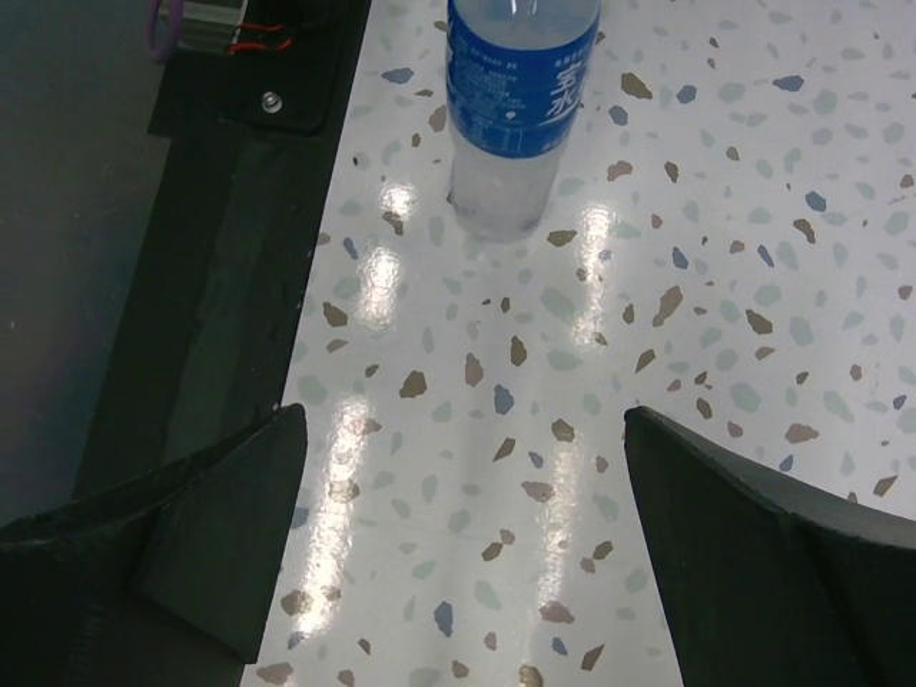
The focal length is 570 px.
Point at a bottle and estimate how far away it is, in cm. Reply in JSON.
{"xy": [517, 53], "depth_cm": 21.5}
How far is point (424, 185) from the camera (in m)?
0.379
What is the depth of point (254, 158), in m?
0.377
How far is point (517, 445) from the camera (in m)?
0.350
